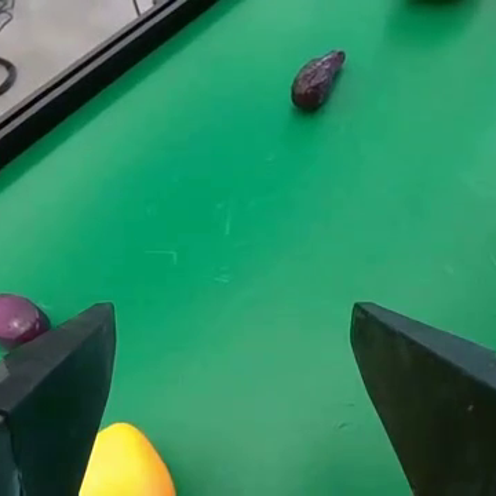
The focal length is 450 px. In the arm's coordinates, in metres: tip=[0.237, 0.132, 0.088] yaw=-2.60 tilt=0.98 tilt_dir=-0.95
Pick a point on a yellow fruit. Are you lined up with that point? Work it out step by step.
Yellow fruit: pixel (126, 473)
Going straight down, the gripper lands at: (243, 432)
Offset right in the picture ≈ -0.040 m
Offset up in the picture ≈ -0.022 m
Picture right, in the arm's axes = (cos(yaw), sin(yaw)) = (cos(-2.60), sin(-2.60)) = (-0.857, -0.516)
Picture up, in the arm's axes = (-sin(yaw), cos(yaw)) = (0.516, -0.857)
Move = offset right × picture right + offset up × picture up = -0.040 × (-0.857, -0.516) + (-0.022) × (0.516, -0.857) = (0.023, 0.039) m
Target = tip + move = (0.237, 0.132) + (0.023, 0.039) = (0.260, 0.171) m
Distance to move = √(0.023² + 0.039²) = 0.045 m
Lined up (within 0.02 m)? 0.045 ≥ 0.02, so no
